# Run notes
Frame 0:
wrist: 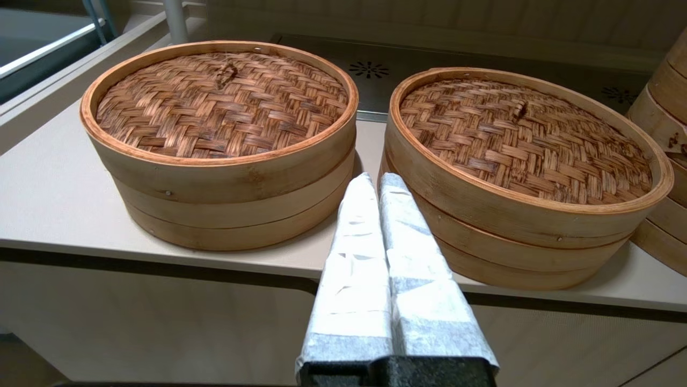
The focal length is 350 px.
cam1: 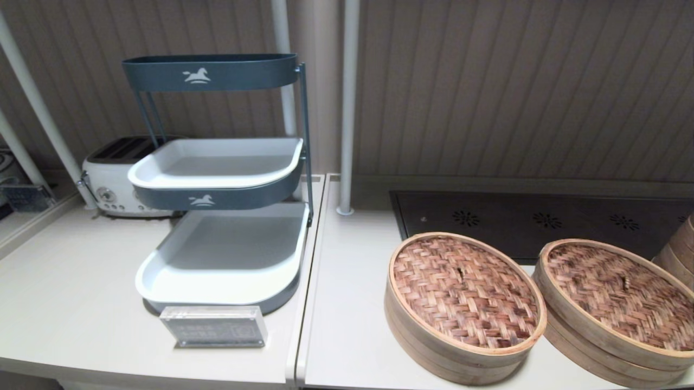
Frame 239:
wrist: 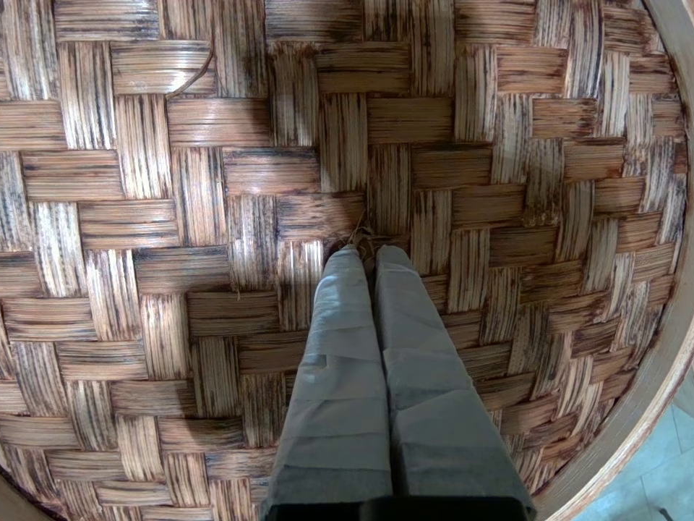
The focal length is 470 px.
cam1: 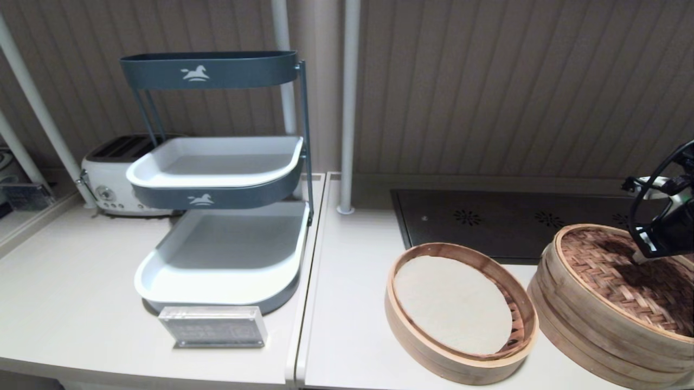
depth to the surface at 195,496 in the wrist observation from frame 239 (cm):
14.8
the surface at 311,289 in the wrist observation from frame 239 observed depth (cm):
13.3
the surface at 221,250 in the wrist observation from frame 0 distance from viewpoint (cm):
30.9
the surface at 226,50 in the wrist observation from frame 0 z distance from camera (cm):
40.9
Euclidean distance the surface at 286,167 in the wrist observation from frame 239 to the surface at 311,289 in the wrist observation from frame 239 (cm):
3.5
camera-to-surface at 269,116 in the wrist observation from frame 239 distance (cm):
11.7
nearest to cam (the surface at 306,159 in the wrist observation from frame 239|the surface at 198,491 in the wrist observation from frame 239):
surface at 306,159 in the wrist observation from frame 239
